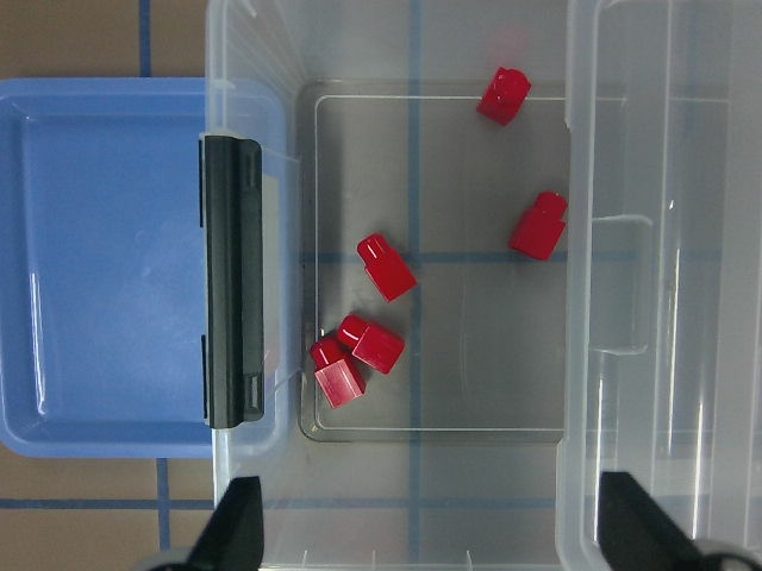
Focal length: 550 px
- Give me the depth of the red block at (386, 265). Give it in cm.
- 46.6 centimetres
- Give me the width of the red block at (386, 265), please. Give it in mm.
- 32 millimetres
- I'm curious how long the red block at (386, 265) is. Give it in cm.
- 6.0 centimetres
